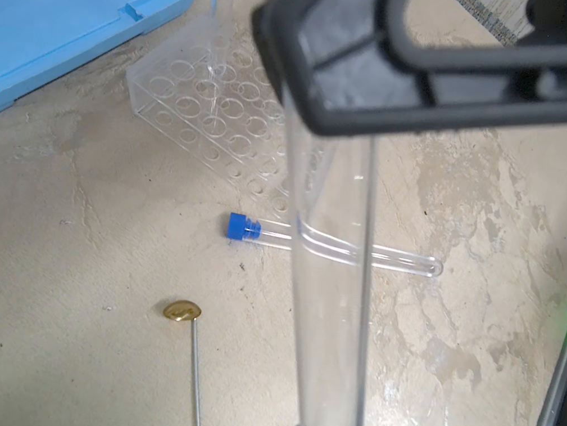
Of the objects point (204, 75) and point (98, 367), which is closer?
point (98, 367)

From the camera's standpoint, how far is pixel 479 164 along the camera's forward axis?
1.122 ft

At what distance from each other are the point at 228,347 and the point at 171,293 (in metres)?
0.04

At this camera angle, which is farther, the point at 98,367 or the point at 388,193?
the point at 388,193

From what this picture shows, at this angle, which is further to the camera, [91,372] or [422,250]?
[422,250]

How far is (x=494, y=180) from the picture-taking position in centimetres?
33.8

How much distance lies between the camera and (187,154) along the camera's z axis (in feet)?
0.90

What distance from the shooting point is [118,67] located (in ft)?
0.95

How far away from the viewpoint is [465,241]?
29.9 centimetres

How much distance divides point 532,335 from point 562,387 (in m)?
0.04

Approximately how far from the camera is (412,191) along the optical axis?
12.10 inches

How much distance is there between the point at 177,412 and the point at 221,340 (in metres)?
0.04

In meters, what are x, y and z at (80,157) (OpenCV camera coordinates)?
(-0.121, -0.030, 0.255)

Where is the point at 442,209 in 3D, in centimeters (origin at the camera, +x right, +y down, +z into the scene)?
(13.6, -0.3, 30.7)

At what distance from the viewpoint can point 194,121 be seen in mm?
285

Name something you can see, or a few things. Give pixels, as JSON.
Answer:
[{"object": "clear tube", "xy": [331, 296]}, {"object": "clear rack", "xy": [215, 109]}]

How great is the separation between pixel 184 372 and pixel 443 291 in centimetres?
18.8

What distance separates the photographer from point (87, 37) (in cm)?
28.8
